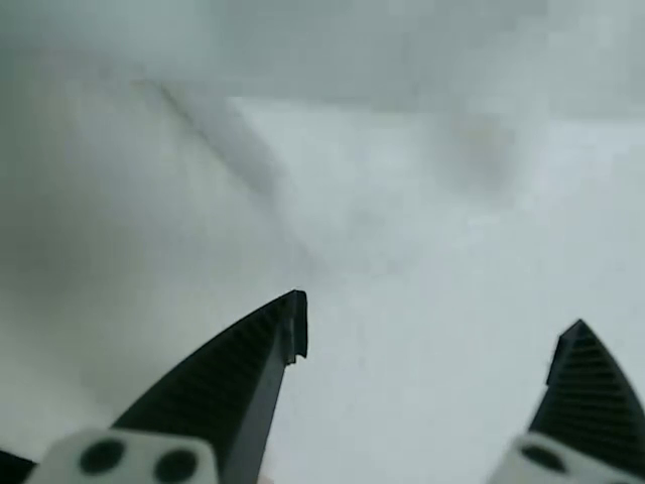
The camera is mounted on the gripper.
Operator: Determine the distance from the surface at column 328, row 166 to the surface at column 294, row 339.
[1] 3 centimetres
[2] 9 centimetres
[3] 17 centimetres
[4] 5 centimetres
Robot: 4
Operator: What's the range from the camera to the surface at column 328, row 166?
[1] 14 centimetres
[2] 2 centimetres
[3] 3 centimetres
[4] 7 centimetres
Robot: 1
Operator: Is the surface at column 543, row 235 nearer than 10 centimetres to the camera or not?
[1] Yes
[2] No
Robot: 2
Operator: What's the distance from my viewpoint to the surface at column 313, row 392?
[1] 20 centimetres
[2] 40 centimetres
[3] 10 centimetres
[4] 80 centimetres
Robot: 1
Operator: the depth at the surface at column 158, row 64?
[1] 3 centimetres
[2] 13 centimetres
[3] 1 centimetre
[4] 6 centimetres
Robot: 2
